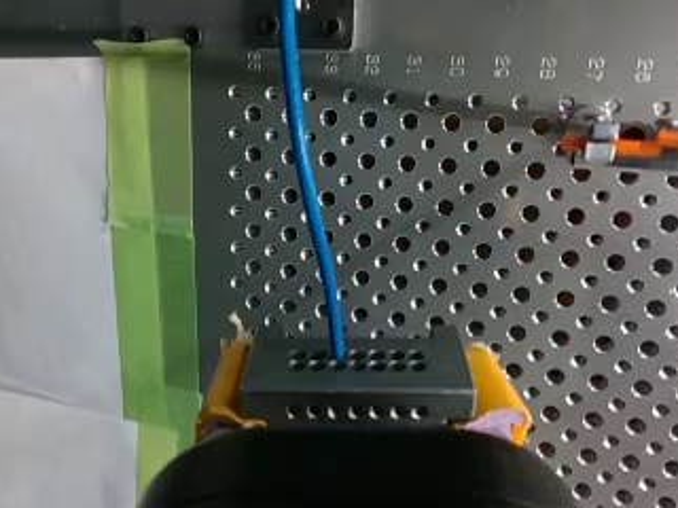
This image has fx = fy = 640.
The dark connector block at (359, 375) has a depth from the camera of eleven centimetres.
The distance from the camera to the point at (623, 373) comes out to thirty-one centimetres.
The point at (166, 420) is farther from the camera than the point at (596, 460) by six centimetres.
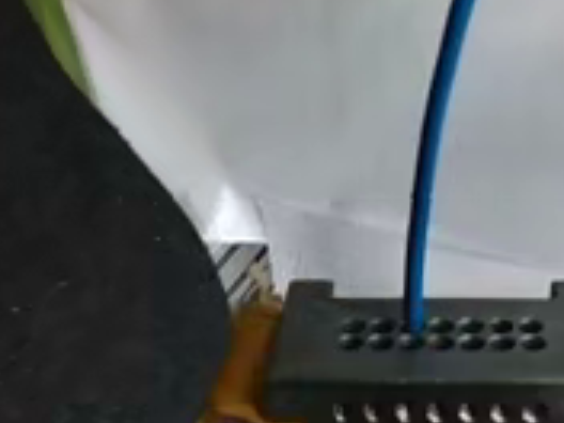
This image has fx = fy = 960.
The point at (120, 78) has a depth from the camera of sixty-one centimetres.
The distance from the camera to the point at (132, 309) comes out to fifty-nine centimetres.
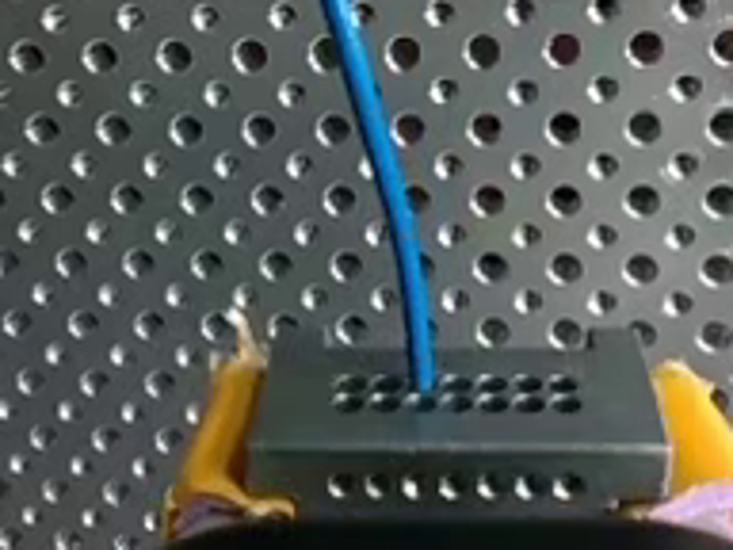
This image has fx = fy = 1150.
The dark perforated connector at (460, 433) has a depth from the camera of eleven centimetres.
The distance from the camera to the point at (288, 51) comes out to twenty-nine centimetres.
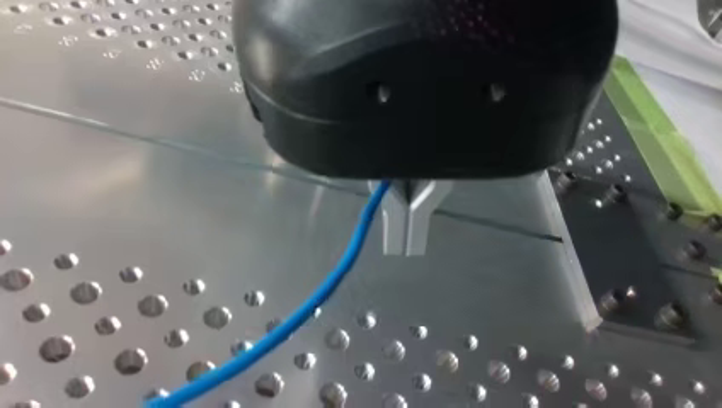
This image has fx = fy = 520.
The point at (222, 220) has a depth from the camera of twenty centimetres.
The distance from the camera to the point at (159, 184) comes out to twenty centimetres.
